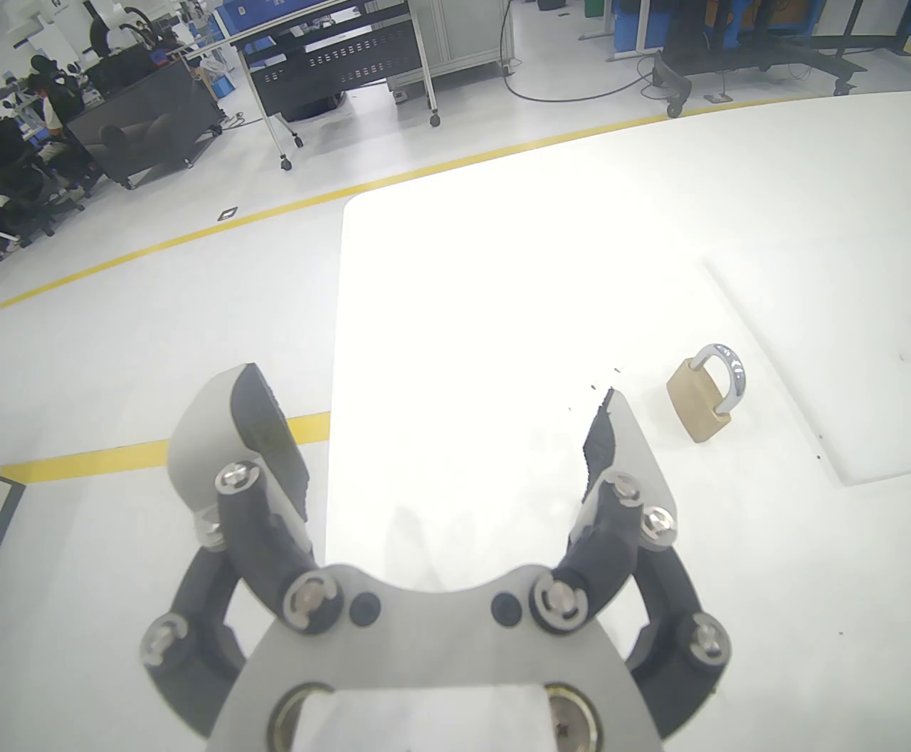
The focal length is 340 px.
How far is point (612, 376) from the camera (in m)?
0.25
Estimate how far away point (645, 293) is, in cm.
28.4
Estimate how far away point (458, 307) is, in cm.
31.5
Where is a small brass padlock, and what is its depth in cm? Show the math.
Location: (701, 409)
Edge pixels: (689, 358), (729, 421)
Span in pixels = √((729 − 689)² + (421 − 358)²) = 75 px
Real span ≈ 4.2 cm
Distance from the camera = focal length × real span ÷ span in pixels = 340 × 4.2 ÷ 75 = 19.0 cm
